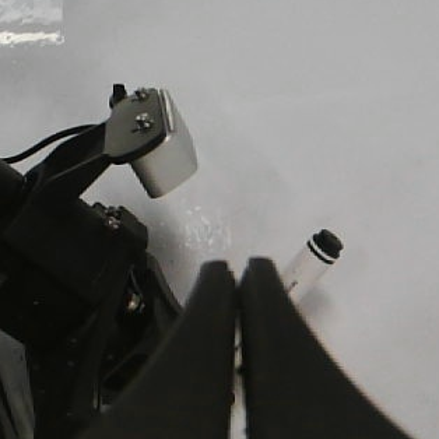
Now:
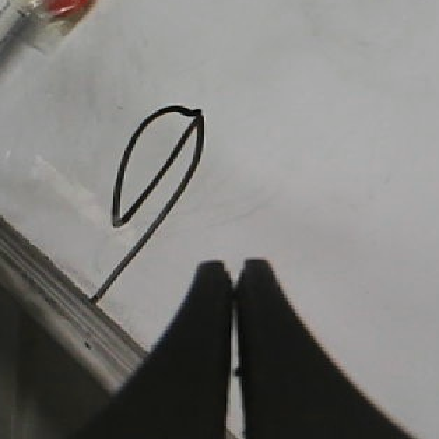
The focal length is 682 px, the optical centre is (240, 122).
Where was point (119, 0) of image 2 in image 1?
hidden
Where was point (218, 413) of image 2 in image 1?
on the gripper
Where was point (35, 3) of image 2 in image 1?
hidden
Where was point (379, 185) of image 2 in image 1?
out of view
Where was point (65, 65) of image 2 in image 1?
out of view
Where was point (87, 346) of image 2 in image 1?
out of view
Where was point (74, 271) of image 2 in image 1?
out of view
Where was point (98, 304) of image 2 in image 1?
out of view
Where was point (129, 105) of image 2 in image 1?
out of view
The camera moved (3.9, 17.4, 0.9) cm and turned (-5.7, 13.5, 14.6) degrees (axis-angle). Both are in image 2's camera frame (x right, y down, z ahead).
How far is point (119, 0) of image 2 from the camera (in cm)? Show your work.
In image 1: hidden, so can't triangulate
Depth ≈ 32.8 cm
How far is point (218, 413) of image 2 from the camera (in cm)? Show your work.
In image 1: it moves with the camera, so can't triangulate
Depth ≈ 7.2 cm
